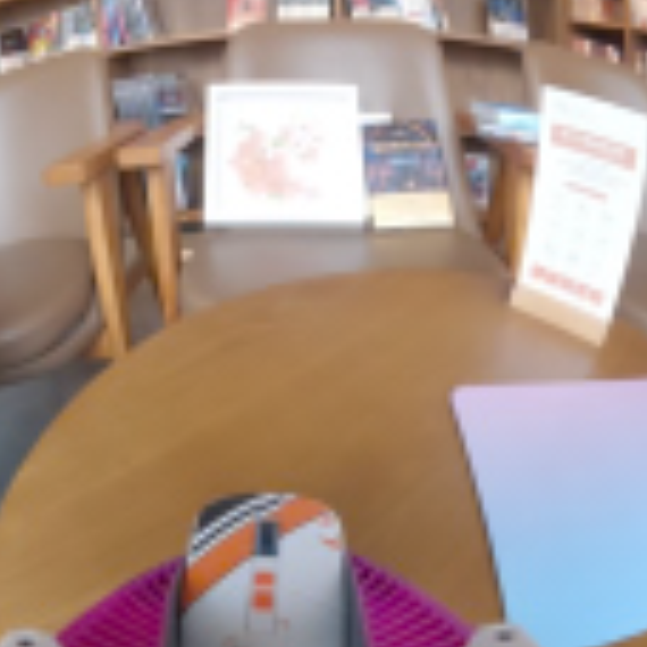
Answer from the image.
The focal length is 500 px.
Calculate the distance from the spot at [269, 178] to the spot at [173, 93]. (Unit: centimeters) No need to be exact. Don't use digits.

one hundred seven centimetres

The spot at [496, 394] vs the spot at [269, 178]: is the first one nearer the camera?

yes

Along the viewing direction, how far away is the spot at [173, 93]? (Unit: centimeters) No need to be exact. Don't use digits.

one hundred sixty-five centimetres

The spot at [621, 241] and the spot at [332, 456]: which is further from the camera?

the spot at [621, 241]

